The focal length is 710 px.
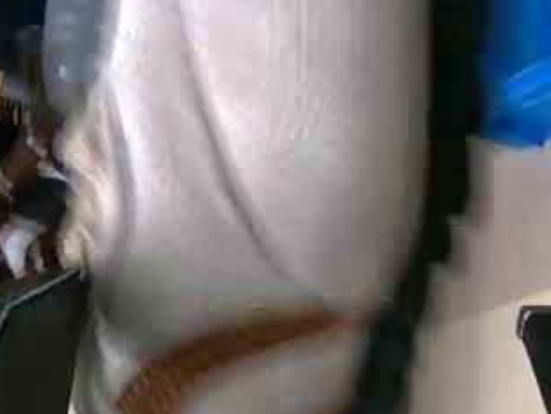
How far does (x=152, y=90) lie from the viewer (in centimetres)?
8.7

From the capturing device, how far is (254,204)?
3.57 inches

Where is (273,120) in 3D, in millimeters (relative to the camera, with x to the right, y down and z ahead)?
(0, -10, 87)

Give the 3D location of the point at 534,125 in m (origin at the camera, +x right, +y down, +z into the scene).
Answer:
(0.134, -0.042, 0.377)

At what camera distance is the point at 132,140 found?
8.8 centimetres

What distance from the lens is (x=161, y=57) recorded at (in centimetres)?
8.6

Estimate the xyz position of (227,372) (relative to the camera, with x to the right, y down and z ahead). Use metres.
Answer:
(-0.006, 0.022, 0.092)

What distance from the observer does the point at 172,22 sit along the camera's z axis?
0.277 feet

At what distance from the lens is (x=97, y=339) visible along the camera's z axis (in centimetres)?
9.4

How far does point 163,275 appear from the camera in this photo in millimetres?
90

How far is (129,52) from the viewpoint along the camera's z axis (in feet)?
0.288

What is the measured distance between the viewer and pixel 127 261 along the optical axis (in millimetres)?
91

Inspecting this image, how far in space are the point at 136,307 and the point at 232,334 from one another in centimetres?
1.3
